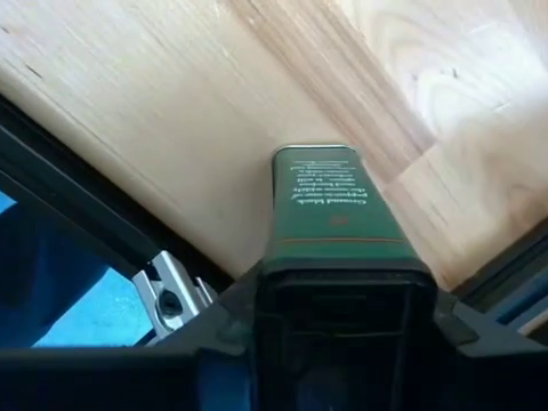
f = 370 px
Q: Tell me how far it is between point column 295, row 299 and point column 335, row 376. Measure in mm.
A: About 19 millimeters, straight-line.
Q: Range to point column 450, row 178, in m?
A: I'd estimate 0.143 meters.
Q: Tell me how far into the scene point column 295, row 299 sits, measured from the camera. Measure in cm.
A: Depth: 6.5 centimeters.
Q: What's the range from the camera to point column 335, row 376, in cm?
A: About 7.0 centimeters.
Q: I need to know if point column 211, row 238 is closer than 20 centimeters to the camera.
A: yes
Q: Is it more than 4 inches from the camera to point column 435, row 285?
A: no
